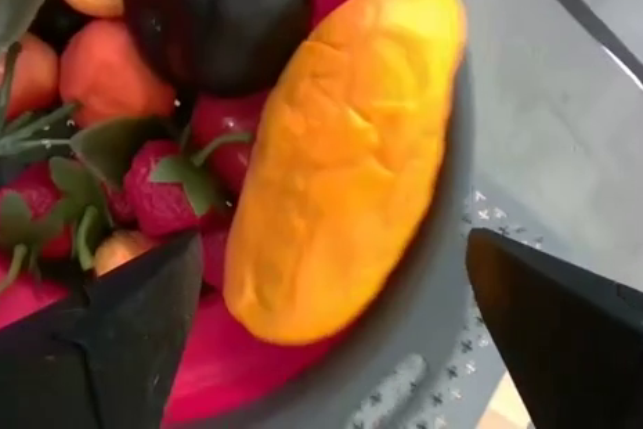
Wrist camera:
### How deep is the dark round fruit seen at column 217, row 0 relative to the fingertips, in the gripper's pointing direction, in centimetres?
3.5 cm.

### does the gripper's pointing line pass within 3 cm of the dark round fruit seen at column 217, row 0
No.

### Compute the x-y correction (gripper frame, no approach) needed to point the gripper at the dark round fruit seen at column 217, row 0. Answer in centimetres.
Left: 3.4 cm, up: 5.8 cm.

